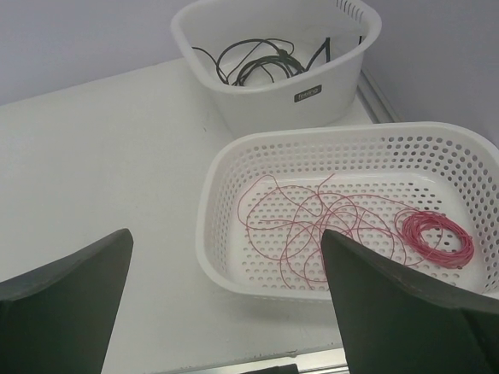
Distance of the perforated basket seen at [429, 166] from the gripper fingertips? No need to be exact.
17 inches
